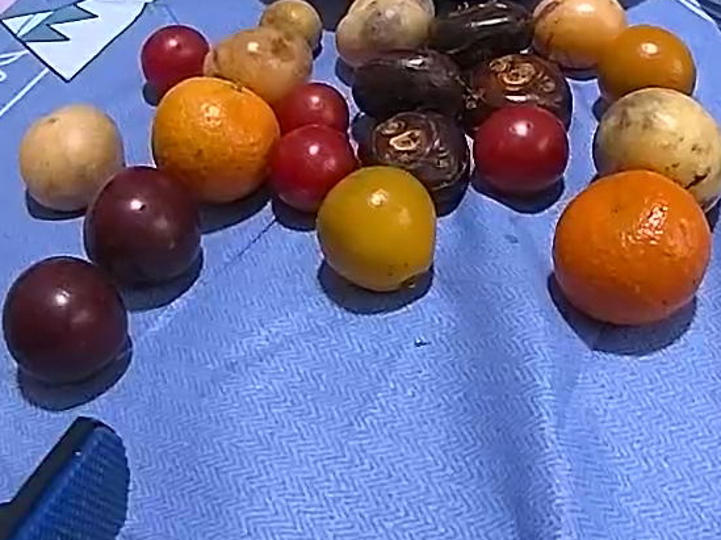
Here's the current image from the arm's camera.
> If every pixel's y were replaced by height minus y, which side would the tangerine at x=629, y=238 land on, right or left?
right
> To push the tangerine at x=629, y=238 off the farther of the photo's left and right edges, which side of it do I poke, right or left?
right
